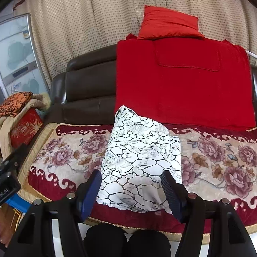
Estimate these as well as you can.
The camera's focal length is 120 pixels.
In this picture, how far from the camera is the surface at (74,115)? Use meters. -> 0.81 m.
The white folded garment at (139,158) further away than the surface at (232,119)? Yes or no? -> No.
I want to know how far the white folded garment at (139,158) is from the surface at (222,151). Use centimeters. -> 36 cm.
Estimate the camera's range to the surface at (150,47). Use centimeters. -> 61 cm.
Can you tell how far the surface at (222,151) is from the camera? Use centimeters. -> 39 cm.
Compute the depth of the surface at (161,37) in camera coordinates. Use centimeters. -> 56 cm.
